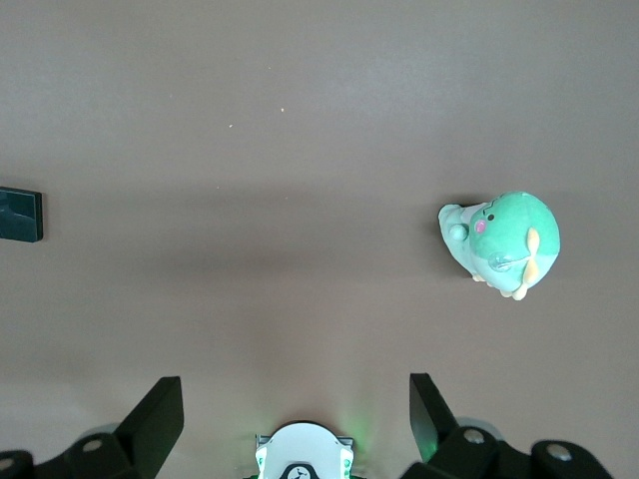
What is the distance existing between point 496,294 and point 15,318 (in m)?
0.85

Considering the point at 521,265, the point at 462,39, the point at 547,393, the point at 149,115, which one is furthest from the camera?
the point at 547,393

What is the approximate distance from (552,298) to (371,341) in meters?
0.32

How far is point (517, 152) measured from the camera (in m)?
0.58

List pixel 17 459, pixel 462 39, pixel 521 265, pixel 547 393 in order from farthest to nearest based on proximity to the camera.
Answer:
pixel 547 393, pixel 462 39, pixel 521 265, pixel 17 459

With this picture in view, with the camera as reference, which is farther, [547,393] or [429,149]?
[547,393]

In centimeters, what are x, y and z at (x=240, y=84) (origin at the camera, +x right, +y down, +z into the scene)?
(-12.1, -23.3, 57.1)

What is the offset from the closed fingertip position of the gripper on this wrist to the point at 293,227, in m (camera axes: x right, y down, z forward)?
(-0.036, -0.083, 0.465)

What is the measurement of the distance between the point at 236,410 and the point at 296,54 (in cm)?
63.4

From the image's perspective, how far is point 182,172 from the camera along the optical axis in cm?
61.0

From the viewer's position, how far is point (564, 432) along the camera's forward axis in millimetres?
727

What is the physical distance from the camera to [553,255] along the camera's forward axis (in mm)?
448

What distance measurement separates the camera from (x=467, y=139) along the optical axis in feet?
1.91

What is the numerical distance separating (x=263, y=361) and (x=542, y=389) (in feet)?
1.69

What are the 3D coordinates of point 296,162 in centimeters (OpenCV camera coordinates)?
(-4.0, -12.2, 60.0)

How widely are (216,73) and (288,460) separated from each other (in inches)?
25.52

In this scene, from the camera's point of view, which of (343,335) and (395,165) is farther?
(343,335)

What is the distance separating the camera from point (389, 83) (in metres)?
0.56

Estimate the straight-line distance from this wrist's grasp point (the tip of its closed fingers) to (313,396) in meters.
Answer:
0.60

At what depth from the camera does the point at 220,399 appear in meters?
0.73

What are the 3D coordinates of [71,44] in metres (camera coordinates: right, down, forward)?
(-0.368, -0.289, 0.562)

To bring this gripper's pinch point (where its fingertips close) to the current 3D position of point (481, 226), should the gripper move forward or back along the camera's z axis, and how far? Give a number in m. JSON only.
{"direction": "forward", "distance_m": 0.310}

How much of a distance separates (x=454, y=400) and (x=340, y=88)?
0.58 metres

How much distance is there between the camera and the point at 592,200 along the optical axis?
60.2cm

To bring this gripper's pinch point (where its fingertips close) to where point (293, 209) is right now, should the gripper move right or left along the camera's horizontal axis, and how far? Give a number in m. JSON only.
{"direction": "left", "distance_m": 0.035}

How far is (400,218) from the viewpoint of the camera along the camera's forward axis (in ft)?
2.03

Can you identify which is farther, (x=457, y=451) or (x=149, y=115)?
(x=149, y=115)
